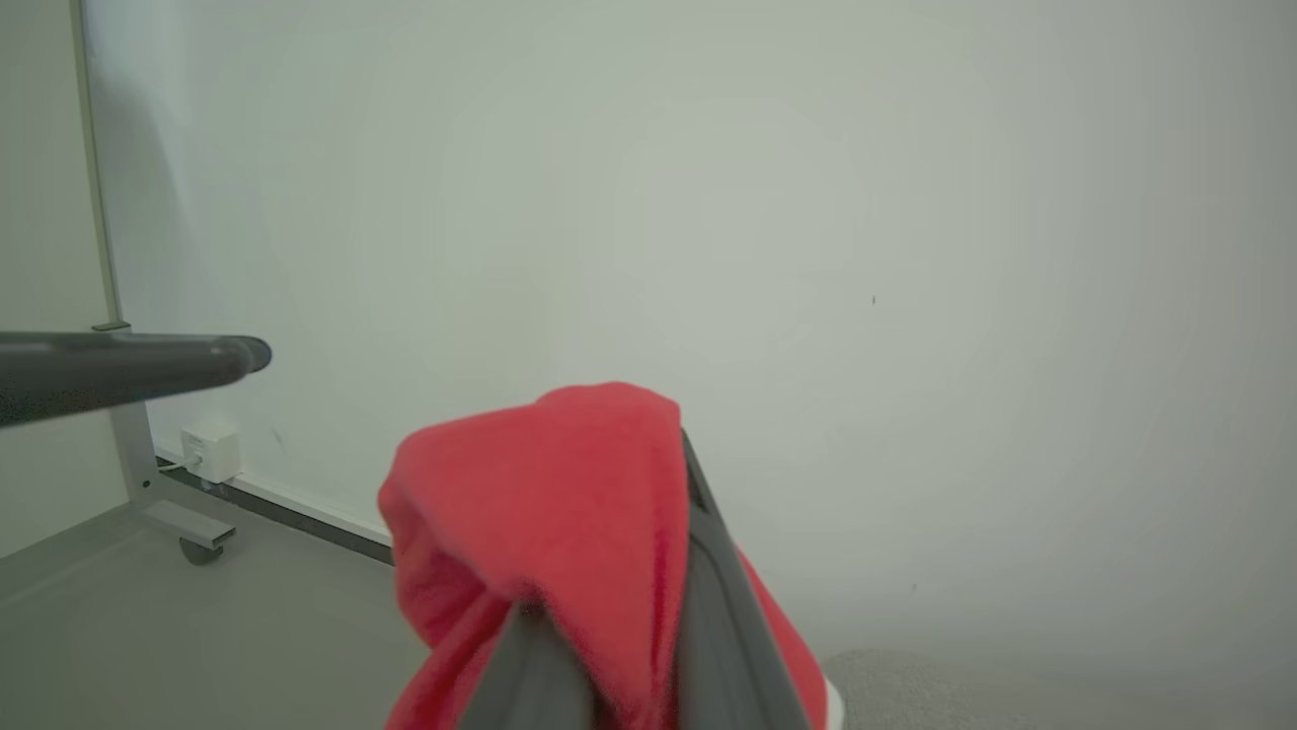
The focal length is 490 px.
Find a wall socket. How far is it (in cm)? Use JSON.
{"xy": [207, 450], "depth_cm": 86.1}
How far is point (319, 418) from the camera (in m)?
0.823
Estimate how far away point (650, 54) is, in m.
0.530
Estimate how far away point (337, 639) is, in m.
0.722
